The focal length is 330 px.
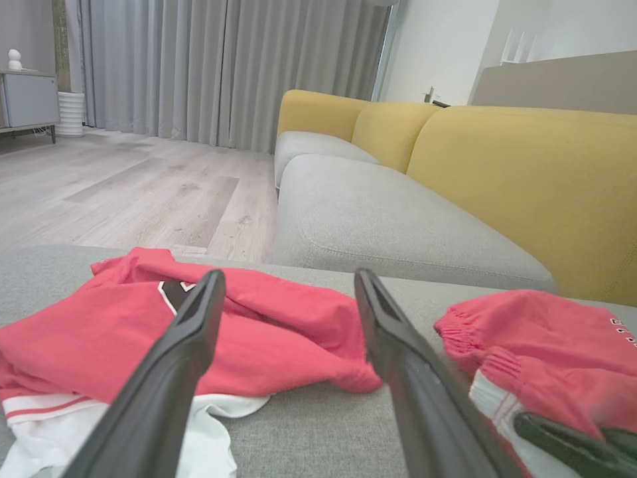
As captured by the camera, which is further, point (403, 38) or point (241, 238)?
point (403, 38)

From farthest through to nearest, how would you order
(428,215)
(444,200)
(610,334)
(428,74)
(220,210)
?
(428,74) > (220,210) > (444,200) > (428,215) > (610,334)

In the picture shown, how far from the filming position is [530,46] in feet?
5.575

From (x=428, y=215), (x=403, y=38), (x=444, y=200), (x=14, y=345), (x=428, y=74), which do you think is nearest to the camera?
(x=14, y=345)

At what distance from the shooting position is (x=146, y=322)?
8.20 inches

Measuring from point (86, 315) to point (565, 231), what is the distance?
36.36 inches

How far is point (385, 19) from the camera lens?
3.257 m

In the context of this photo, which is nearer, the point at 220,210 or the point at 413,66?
the point at 220,210

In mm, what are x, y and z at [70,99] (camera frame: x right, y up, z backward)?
(-1984, 1125, -2427)

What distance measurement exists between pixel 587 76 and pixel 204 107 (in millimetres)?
3058

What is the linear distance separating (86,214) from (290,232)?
42.90 inches

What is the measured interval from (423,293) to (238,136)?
336.6 cm

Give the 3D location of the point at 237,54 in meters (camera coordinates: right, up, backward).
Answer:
(-0.792, 1.802, -3.154)

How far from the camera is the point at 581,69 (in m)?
1.185

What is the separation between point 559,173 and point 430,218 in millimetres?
338

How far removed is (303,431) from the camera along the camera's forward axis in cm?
19.4

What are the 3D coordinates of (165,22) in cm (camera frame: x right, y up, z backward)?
(-143.0, 203.3, -295.5)

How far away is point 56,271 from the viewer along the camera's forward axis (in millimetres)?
300

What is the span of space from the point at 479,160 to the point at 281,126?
1978 millimetres

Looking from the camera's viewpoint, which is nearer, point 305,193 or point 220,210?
point 305,193

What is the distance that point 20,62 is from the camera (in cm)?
216.8

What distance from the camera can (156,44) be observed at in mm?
3005

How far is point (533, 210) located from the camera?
0.875 m
